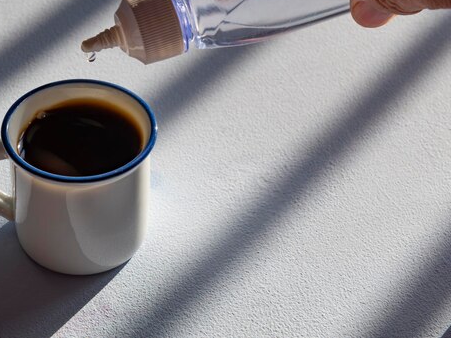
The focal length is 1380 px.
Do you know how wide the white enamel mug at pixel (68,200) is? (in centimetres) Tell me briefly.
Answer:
Roughly 6.3 cm.
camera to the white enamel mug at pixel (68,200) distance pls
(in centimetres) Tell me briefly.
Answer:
Approximately 50.2 cm.
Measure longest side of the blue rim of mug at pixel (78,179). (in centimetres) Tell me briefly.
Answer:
Probably 5.6 cm.
